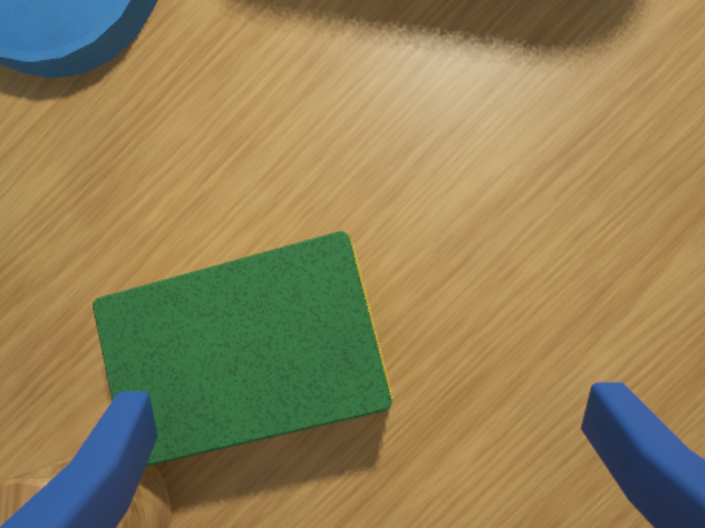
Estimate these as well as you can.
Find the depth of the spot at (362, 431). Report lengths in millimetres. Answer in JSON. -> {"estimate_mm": 200}
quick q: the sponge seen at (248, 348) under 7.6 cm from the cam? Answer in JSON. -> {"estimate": false}
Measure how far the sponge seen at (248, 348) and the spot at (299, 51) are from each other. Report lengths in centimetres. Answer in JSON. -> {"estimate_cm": 12.2}
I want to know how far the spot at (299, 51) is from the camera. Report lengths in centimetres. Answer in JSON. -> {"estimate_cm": 22.1}
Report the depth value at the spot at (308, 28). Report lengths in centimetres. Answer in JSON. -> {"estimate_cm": 22.2}
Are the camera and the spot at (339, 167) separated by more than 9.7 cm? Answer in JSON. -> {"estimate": true}
